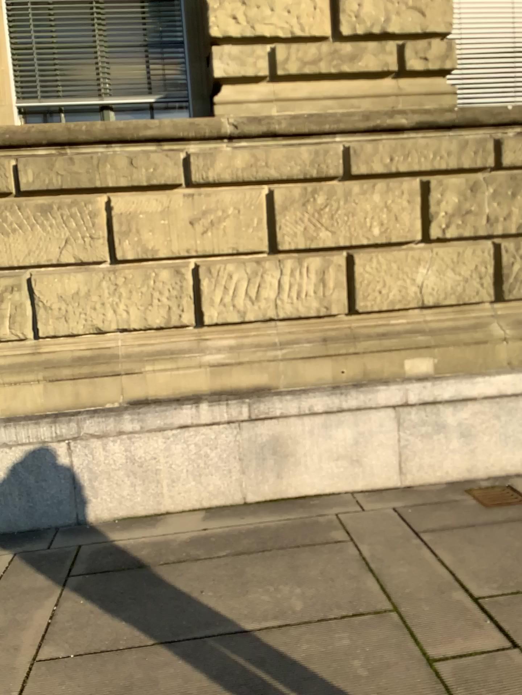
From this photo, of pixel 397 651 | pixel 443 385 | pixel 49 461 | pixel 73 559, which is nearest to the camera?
pixel 397 651

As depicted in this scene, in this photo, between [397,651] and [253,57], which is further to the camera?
[253,57]

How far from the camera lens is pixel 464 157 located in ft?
13.9

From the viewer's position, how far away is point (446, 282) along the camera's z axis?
174 inches

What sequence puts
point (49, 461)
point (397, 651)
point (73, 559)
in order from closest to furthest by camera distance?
1. point (397, 651)
2. point (73, 559)
3. point (49, 461)

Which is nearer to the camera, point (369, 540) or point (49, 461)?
point (369, 540)

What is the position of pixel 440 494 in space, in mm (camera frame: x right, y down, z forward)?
(1278, 1093, 4059)

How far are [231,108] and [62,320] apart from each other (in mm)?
1955

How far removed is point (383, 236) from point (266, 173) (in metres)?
1.00

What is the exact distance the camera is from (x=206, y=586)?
9.92 ft

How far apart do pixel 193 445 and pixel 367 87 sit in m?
2.93

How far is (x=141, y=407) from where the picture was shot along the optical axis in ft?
13.4

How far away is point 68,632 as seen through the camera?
2.70 metres

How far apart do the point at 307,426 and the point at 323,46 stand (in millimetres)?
2786

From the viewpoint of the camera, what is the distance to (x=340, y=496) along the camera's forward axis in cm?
414

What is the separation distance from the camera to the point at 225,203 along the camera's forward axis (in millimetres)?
4145

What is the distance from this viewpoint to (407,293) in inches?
174

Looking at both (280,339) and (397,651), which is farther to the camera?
(280,339)

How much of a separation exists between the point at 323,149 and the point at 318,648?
127 inches

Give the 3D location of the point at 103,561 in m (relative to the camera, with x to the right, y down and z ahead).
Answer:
(-0.92, 1.30, 3.37)

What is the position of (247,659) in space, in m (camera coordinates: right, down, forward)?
(-0.05, 1.34, 2.39)

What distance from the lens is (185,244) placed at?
416 centimetres

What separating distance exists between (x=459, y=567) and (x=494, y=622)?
1.56 ft
